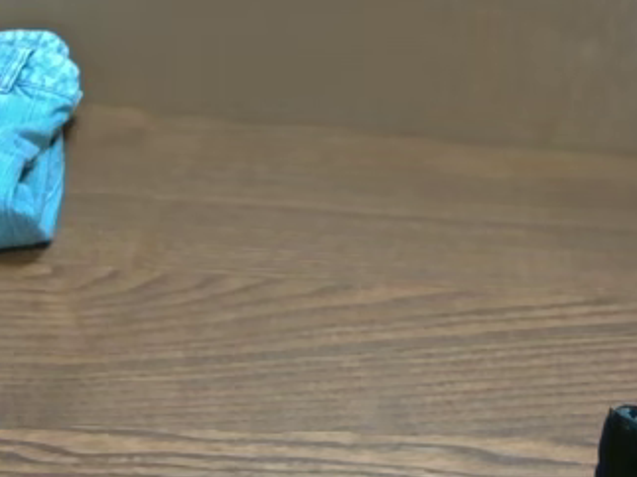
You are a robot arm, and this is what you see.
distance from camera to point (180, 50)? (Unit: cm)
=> ~56.4 cm
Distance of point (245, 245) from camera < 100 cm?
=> yes
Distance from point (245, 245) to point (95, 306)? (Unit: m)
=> ~0.112 m
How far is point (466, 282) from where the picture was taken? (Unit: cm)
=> ~44.0 cm
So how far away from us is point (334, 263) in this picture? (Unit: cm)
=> ~43.6 cm
